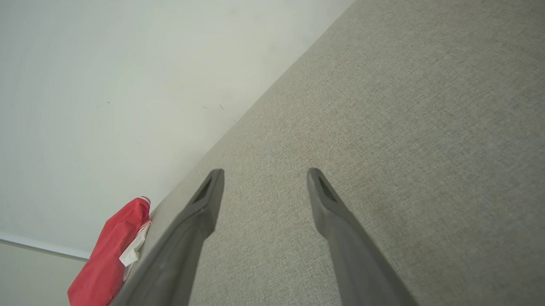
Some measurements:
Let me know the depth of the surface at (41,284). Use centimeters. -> 81.5 cm.
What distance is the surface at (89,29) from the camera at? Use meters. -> 0.447 m.
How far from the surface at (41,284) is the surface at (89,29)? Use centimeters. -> 107.3 cm.
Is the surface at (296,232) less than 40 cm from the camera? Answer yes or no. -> Yes.
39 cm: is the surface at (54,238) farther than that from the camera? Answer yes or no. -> Yes.
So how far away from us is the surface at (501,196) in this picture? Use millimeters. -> 107 mm.
